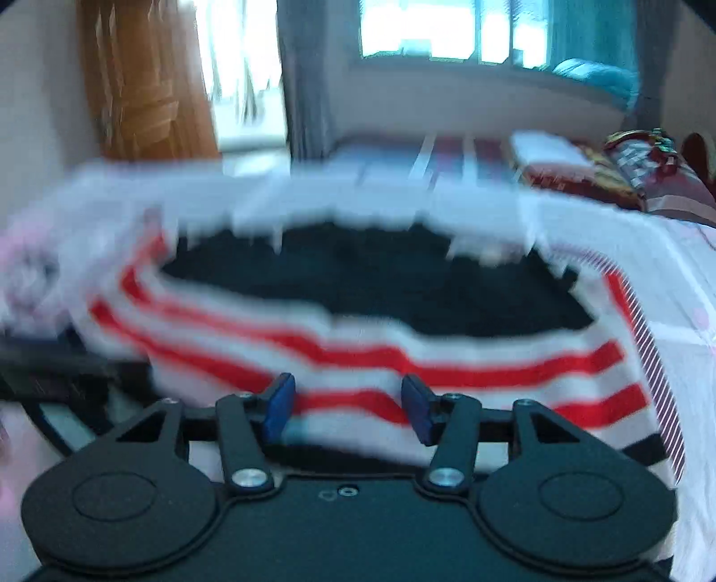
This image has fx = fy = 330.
<question>I need to know which of the surface at (96,231) and the surface at (207,342) is farther from the camera.</question>
<answer>the surface at (96,231)</answer>
<question>Distance of the surface at (561,80) from the lens? In millimeters, please.</question>
<answer>1188 mm</answer>
<question>The surface at (360,274) closer than 100 mm to the lens? Return a boolean.</question>
<answer>false</answer>
<question>What's the camera's distance to the surface at (453,222)? In millimeters, please.</question>
<answer>336 mm</answer>
